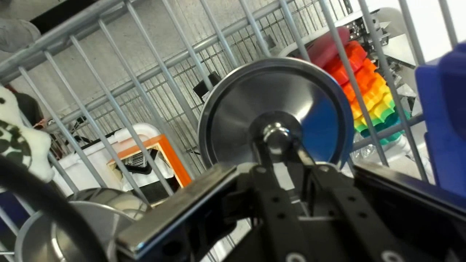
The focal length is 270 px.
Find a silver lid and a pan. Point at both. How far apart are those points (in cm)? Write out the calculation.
Silver lid: at (240, 106), depth: about 18.0 cm
Pan: at (39, 233), depth: about 18.4 cm
Difference across the image: about 16.3 cm
Depth difference = 18.4 - 18.0 = 0.4 cm
Distance = sqrt(difference across the image^2 + depth difference^2) = sqrt(16.3^2 + 0.4^2) = 16.3 cm
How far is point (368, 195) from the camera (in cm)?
11.7
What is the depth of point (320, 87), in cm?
17.5
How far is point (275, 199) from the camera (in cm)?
10.0
